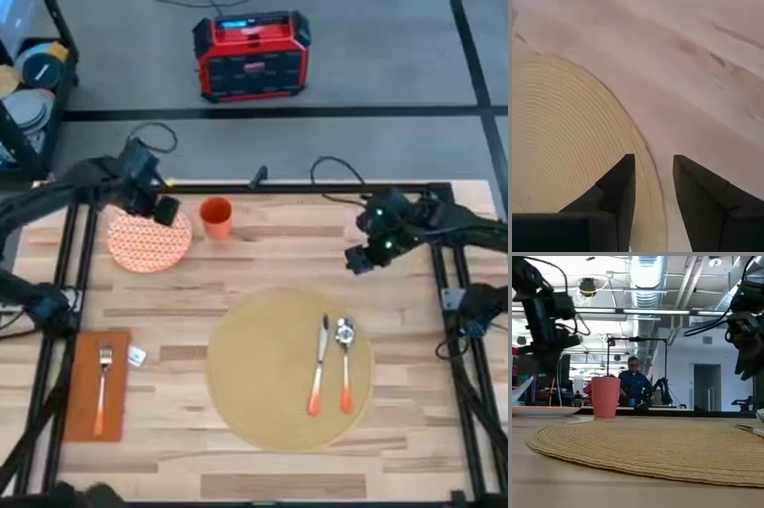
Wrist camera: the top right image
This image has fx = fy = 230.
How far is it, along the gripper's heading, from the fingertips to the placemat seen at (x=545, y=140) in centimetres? 16.4 cm
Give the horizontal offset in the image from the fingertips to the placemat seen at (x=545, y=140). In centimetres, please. left 12.2 cm
